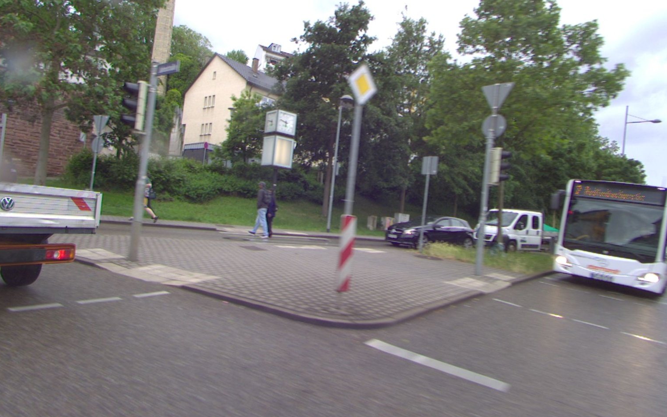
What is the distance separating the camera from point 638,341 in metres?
6.78

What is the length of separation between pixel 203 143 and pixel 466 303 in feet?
135

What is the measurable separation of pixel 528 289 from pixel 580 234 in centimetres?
529

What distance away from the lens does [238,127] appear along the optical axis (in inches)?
1102

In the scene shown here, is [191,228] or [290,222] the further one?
[290,222]

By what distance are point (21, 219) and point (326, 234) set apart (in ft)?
52.6

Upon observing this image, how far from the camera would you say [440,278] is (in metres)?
9.93

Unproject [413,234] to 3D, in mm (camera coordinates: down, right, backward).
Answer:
(1019, 3202, -17476)

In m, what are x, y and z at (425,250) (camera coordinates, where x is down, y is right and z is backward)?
(1.39, 3.17, -15.02)

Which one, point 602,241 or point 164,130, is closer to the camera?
point 602,241

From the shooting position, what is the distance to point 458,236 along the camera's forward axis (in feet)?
61.1

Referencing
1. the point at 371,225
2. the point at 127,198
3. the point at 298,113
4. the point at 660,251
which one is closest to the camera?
the point at 660,251

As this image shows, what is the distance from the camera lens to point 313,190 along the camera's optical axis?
3073 centimetres

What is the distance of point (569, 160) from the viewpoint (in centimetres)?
3081

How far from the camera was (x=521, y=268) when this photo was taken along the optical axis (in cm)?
1284

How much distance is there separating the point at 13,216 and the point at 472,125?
42.6 ft

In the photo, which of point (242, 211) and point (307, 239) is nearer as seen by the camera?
point (307, 239)

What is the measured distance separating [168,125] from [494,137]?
58.7ft

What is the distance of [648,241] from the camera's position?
11928 mm

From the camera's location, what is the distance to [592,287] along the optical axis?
40.8 feet

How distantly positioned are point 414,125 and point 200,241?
18649mm

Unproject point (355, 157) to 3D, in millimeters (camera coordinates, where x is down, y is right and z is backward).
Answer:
(-3189, 1417, -28198)

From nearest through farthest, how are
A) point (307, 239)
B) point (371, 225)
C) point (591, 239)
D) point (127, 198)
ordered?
point (591, 239)
point (307, 239)
point (127, 198)
point (371, 225)
